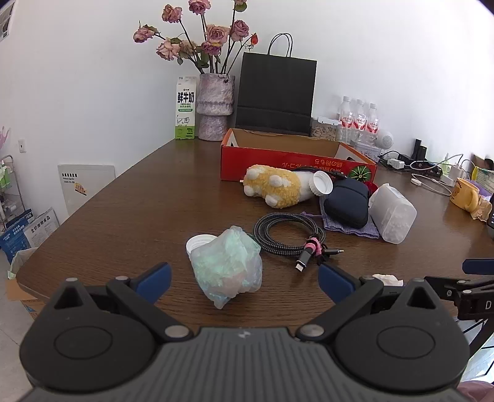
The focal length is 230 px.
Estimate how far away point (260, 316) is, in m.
0.190
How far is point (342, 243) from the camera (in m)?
0.298
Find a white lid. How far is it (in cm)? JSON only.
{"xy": [322, 182], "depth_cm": 36.8}
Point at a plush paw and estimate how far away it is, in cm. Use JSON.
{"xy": [276, 180], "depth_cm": 34.2}
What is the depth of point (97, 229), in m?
0.277
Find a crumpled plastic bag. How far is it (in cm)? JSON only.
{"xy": [227, 267], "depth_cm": 17.6}
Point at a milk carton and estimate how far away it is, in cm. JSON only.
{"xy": [185, 108], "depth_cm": 75.5}
